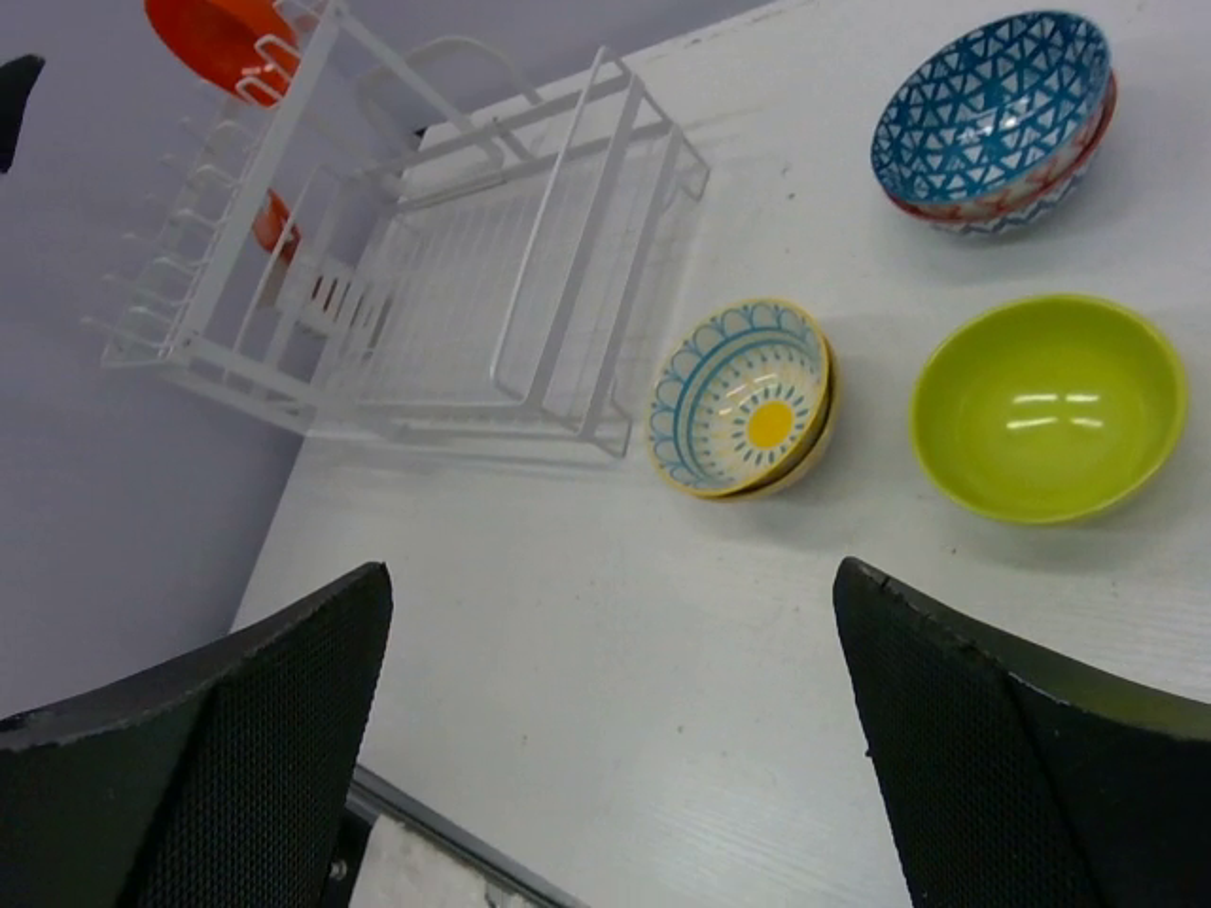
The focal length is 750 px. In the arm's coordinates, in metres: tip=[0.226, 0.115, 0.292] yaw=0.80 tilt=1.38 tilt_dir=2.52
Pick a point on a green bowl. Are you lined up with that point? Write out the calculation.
Green bowl: at (1049, 407)
Spot straight below the gripper: (980, 709)
Offset right in the picture ≈ 0.063 m
Offset up in the picture ≈ 0.133 m
Picture right, in the arm's axes = (cos(yaw), sin(yaw)) = (cos(0.80), sin(0.80)) = (0.697, 0.717)
Picture up, in the arm's axes = (-sin(yaw), cos(yaw)) = (-0.717, 0.697)
Move = offset right * picture right + offset up * picture up = 0.063 * (0.697, 0.717) + 0.133 * (-0.717, 0.697) = (-0.051, 0.138) m
Goal = tip + move = (0.226, 0.115) + (-0.051, 0.138) = (0.175, 0.253) m
Distance to move = sqrt((-0.051)^2 + 0.138^2) = 0.147 m
Lined up (within 0.02 m)? 0.147 >= 0.02, so no
